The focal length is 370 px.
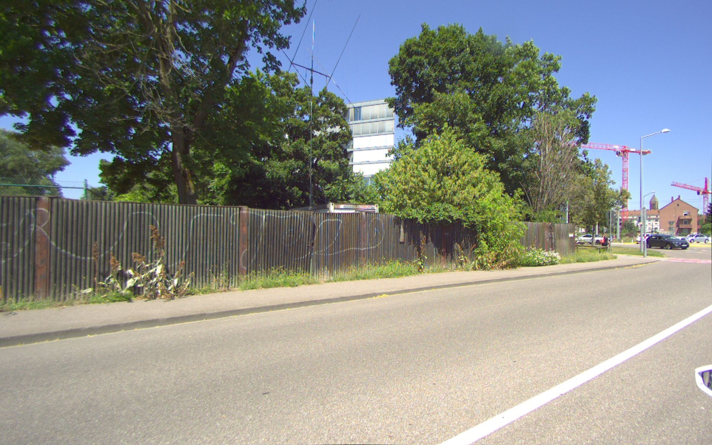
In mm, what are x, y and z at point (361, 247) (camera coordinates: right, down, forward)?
(70, 702, 11911)

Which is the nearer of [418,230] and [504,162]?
[418,230]

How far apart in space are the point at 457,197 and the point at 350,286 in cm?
983

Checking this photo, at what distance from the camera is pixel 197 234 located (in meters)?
8.96

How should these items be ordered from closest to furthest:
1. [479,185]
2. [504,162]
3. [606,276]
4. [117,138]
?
[606,276] < [117,138] < [479,185] < [504,162]

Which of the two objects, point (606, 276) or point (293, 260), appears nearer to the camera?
point (293, 260)

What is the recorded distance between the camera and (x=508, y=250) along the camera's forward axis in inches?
614

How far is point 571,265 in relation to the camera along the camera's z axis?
616 inches

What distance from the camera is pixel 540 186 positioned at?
69.1 feet

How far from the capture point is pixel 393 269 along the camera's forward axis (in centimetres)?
1193

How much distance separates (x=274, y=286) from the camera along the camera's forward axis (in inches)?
369

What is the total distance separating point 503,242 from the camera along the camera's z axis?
1619 cm

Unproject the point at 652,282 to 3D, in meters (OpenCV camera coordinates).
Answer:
(9.14, 1.70, 11.38)

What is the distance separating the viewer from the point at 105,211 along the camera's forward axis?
7.83m

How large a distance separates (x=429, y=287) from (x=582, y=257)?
1411 cm

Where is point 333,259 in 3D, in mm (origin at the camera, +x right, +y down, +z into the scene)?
(-770, 1005, 11278)

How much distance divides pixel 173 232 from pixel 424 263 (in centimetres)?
859

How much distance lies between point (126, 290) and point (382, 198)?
15.3m

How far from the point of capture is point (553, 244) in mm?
19819

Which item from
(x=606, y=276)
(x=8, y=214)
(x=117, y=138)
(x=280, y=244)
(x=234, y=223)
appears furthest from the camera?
(x=117, y=138)

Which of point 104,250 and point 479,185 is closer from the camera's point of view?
point 104,250

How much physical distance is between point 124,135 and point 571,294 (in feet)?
53.9

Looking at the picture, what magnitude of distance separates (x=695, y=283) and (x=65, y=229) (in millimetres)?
16700
